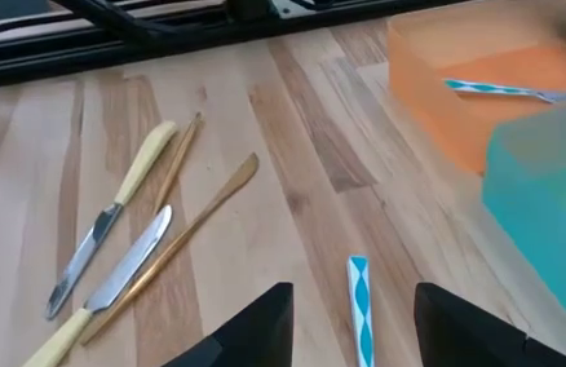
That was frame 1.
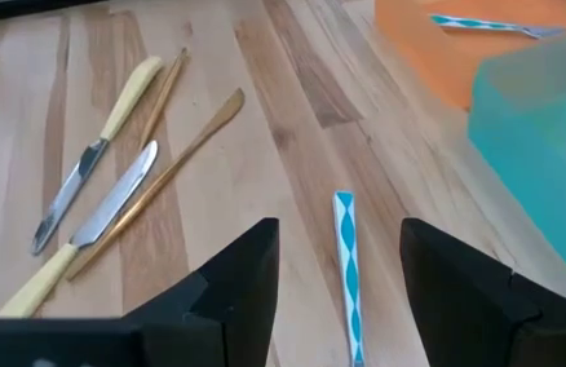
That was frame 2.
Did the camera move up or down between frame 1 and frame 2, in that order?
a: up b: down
b: down
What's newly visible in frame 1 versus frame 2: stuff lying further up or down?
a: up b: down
a: up
